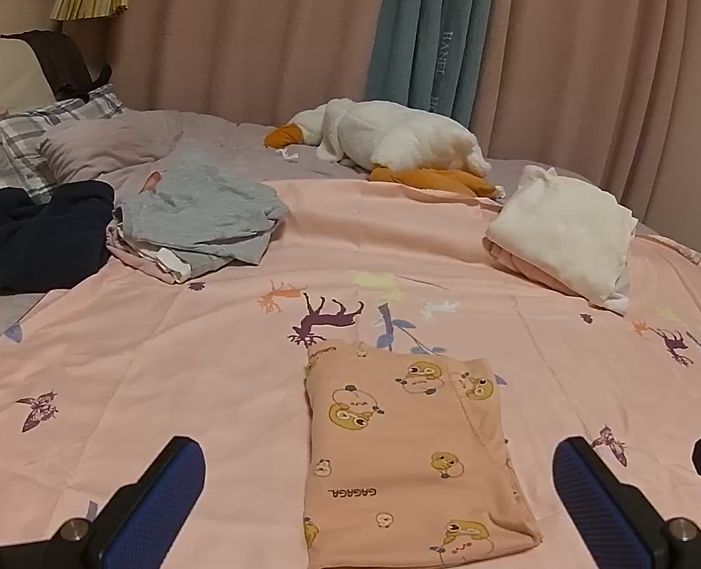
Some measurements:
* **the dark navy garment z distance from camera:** 49.9 cm.
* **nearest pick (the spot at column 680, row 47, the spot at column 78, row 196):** The spot at column 78, row 196.
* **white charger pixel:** Can't see any white charger.
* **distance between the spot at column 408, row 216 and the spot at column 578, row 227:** 31.5 cm.
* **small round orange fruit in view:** No.
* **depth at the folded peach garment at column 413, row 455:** 30.7 cm.
